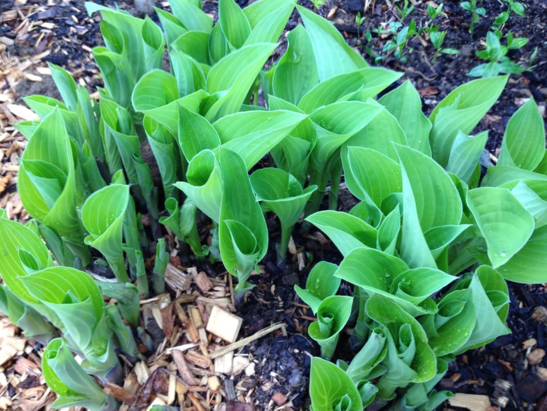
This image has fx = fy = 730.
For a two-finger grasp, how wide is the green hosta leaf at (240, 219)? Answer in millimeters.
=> 41 millimeters.
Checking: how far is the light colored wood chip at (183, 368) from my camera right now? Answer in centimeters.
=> 76.1 centimeters.
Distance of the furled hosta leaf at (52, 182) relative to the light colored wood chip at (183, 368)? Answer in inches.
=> 9.3 inches.
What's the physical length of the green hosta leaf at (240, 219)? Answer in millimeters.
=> 127 millimeters.
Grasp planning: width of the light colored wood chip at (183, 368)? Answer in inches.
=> 0.4 inches.
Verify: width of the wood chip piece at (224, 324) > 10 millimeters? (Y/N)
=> Y.
